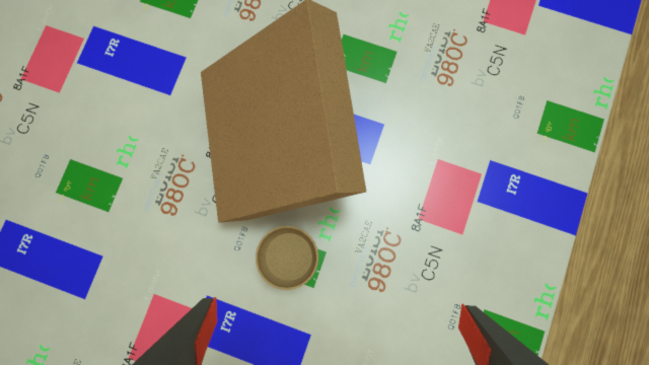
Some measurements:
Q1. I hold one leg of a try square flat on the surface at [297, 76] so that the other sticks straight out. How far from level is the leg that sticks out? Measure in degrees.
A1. 49 deg.

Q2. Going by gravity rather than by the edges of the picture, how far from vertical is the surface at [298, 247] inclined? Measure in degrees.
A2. 90 deg.

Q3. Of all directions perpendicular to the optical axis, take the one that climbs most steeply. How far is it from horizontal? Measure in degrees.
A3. 8 deg.

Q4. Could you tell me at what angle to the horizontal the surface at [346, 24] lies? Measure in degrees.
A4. 0 deg.

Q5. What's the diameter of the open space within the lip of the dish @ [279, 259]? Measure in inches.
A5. 2 inches.

